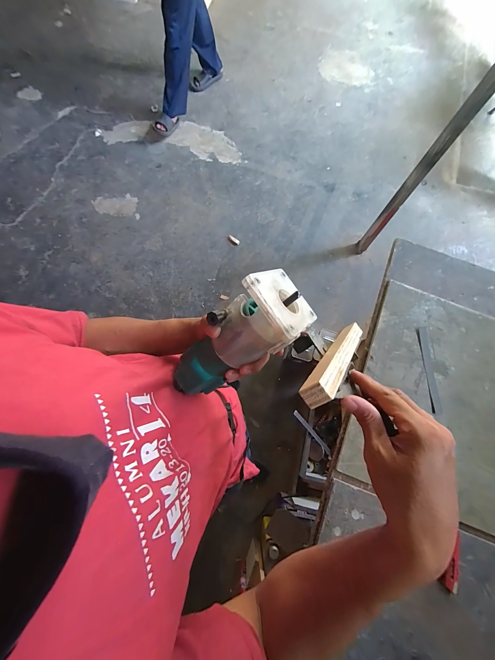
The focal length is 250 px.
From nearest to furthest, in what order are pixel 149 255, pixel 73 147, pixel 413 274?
pixel 413 274 → pixel 149 255 → pixel 73 147

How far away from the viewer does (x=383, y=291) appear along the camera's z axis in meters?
0.704

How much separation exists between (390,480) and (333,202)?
6.143 ft

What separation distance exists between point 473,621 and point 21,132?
10.202 ft

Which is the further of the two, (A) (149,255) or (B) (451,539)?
(A) (149,255)

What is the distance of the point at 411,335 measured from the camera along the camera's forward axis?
0.667 metres

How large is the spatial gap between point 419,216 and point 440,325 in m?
1.487

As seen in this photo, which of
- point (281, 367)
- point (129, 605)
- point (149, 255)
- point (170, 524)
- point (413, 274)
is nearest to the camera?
point (129, 605)

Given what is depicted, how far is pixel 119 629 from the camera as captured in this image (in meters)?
0.184

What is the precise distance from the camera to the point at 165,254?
1.598 meters

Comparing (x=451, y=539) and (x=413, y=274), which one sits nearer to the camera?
(x=451, y=539)

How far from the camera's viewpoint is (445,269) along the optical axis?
0.724 metres

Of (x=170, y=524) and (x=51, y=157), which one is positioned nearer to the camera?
(x=170, y=524)

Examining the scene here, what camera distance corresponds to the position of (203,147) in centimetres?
183.0

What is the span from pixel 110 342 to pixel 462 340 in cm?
83.5

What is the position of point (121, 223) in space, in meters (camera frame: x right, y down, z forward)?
(-0.829, -0.703, 1.664)

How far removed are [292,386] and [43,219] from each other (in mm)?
1896

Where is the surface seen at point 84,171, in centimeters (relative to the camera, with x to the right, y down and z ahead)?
(-112.1, -109.2, 173.3)

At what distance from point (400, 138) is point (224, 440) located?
7.966 ft

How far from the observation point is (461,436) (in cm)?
62.0

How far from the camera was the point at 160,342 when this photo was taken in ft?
1.368

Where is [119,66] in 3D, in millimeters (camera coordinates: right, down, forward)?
(-980, -2017, 1928)

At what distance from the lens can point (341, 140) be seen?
1827 millimetres
